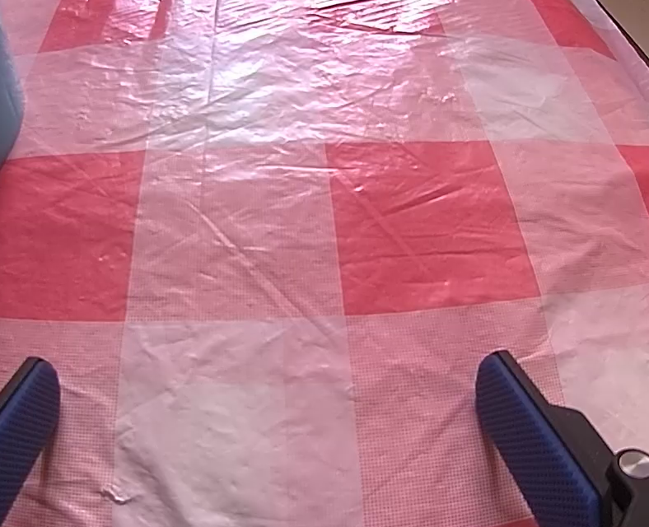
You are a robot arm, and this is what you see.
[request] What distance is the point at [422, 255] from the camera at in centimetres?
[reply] 13.5 centimetres
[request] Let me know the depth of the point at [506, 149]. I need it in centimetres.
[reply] 15.6 centimetres
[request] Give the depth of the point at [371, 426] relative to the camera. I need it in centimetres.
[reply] 11.2 centimetres
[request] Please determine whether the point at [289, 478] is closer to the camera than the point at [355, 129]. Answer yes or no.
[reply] yes
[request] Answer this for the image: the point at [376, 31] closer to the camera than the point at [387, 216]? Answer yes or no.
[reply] no
